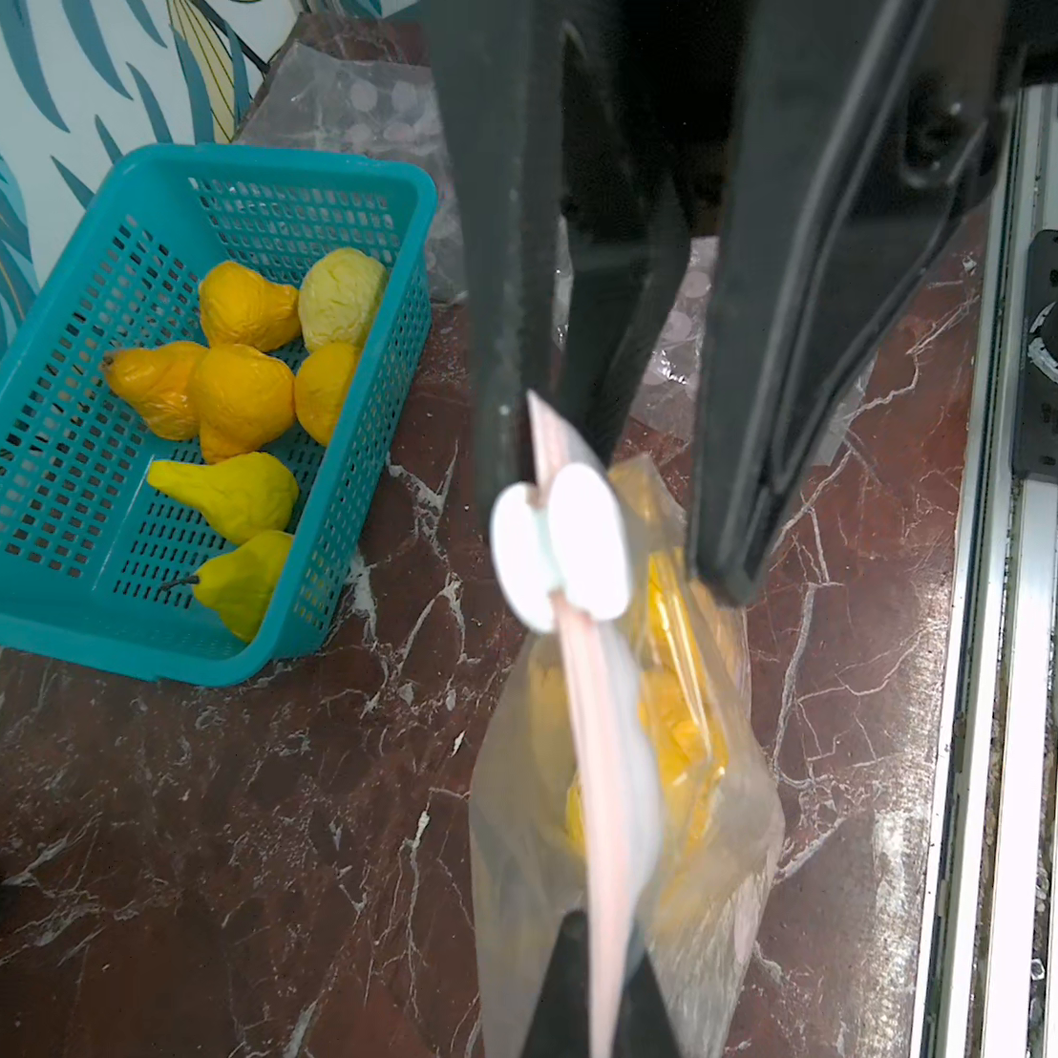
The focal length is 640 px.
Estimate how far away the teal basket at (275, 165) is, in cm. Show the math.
Real span ~ 36.4 cm
Opposite edges: (88, 666), (259, 148)
Apparent span = sqrt((259 - 88)**2 + (666 - 148)**2) = 545 px
Distance from the camera = focal length * real span / apparent span = 640 * 36.4 / 545 = 42.7 cm
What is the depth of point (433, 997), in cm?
38.1
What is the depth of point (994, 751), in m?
0.394
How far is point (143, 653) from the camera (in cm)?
35.5
